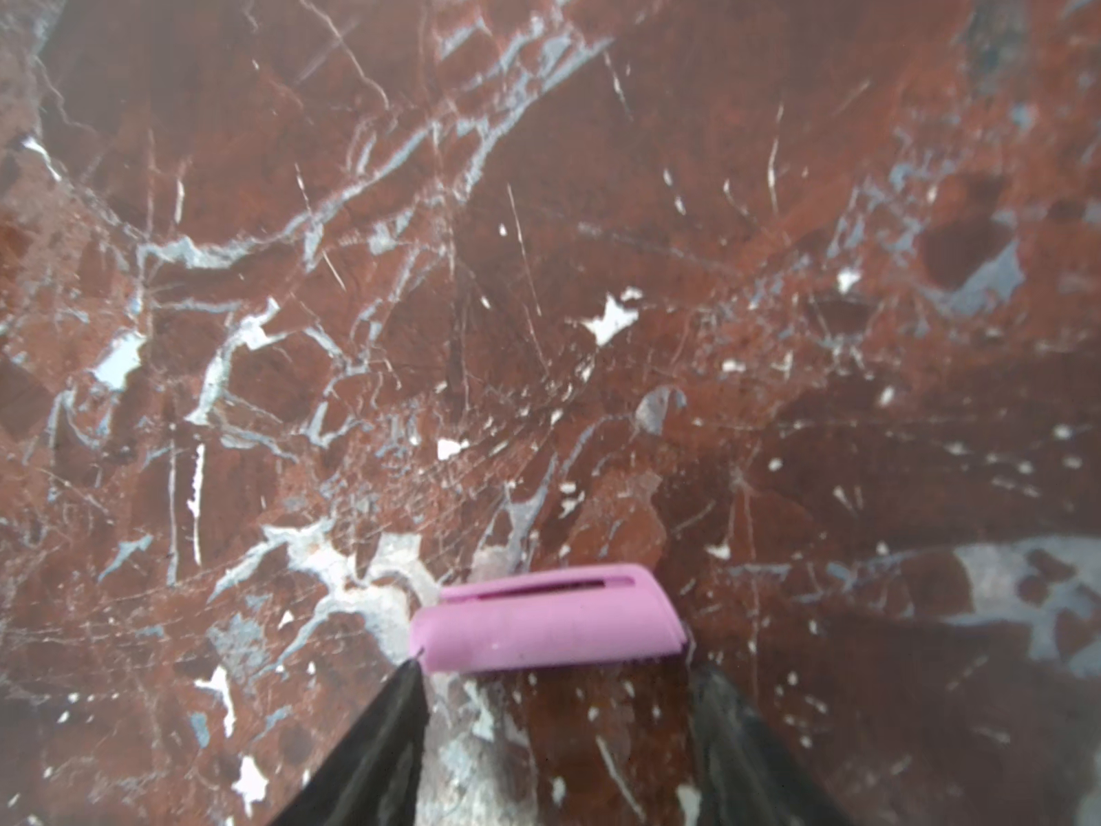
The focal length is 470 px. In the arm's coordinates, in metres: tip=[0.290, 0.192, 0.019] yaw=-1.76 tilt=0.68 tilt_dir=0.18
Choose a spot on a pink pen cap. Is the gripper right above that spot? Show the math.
Pink pen cap: pixel (546, 618)
Spot straight below the gripper: (554, 672)
Offset right in the picture ≈ -0.001 m
Offset up in the picture ≈ 0.010 m
Picture right, in the arm's axes = (cos(yaw), sin(yaw)) = (cos(-1.76), sin(-1.76)) = (-0.188, -0.982)
Picture up, in the arm's axes = (-sin(yaw), cos(yaw)) = (0.982, -0.188)
Move = offset right × picture right + offset up × picture up = -0.001 × (-0.188, -0.982) + 0.010 × (0.982, -0.188) = (0.010, -0.001) m
Goal = tip + move = (0.290, 0.192) + (0.010, -0.001) = (0.300, 0.191) m
Length of the move = √(0.010² + (-0.001)²) = 0.010 m
Lined up (within 0.02 m)? 0.010 < 0.02, so yes
